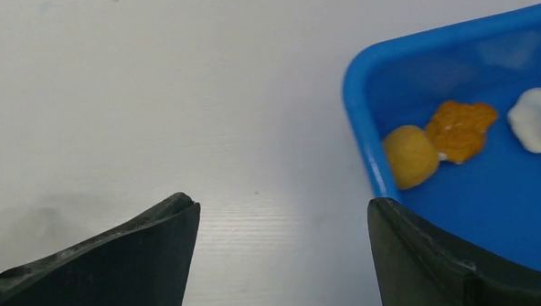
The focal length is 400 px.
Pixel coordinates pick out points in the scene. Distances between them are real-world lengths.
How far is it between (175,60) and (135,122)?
85 mm

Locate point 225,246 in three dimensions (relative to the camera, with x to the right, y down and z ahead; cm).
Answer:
(-4.6, 9.6, 40.7)

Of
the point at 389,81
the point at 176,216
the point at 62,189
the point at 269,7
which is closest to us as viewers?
the point at 176,216

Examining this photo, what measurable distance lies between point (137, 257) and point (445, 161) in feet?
1.26

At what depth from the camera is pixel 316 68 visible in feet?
1.48

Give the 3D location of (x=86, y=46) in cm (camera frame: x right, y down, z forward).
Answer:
(-21.8, -12.7, 47.4)

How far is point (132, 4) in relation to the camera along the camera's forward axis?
484 millimetres

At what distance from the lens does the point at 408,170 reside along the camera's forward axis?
0.36 meters

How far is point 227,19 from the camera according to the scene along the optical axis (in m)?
0.47

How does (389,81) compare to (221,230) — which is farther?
(221,230)

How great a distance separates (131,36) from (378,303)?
15.98 inches

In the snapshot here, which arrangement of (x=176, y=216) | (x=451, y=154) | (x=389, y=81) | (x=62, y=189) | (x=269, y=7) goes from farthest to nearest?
(x=269, y=7)
(x=62, y=189)
(x=451, y=154)
(x=389, y=81)
(x=176, y=216)

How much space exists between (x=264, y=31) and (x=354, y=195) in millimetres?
216

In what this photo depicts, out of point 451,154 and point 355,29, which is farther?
point 355,29

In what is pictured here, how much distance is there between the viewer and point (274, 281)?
1.298ft

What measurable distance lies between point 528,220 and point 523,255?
3.6cm

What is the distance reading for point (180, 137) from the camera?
0.44m

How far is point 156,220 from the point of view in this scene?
4.40 inches

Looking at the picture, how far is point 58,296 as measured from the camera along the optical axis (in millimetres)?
63

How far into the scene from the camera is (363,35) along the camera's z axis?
1.497ft

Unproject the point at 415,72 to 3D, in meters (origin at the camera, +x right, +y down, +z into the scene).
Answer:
(0.128, -0.071, 0.343)

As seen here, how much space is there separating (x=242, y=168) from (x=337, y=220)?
0.11 m

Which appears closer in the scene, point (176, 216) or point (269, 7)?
point (176, 216)
